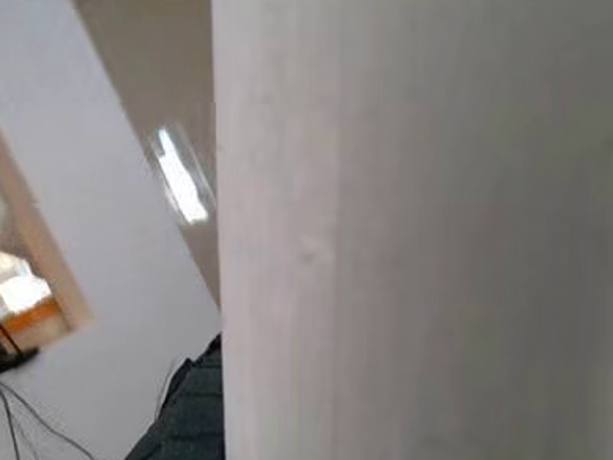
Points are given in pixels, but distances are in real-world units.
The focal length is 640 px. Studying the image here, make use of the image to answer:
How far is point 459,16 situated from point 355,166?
1.5cm

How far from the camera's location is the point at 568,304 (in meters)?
0.055

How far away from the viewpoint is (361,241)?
0.177 ft

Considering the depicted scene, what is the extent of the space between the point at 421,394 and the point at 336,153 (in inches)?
0.85

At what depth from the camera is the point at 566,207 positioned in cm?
5.5

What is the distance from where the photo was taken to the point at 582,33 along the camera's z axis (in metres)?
0.053

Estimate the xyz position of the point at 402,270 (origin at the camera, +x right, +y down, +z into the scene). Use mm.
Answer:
(8, 3, 53)

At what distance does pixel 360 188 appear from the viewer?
5.4 cm

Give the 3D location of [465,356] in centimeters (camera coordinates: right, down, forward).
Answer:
(1.3, 1.1, 5.3)

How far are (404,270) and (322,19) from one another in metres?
0.022

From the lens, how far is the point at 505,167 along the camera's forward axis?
0.054 metres

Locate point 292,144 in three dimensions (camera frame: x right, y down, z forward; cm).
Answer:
(-0.1, -0.7, 5.6)

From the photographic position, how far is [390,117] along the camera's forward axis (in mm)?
54

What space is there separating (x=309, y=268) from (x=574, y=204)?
2.4 centimetres

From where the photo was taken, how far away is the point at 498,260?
5.4 cm

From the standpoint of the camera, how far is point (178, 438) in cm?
6.8
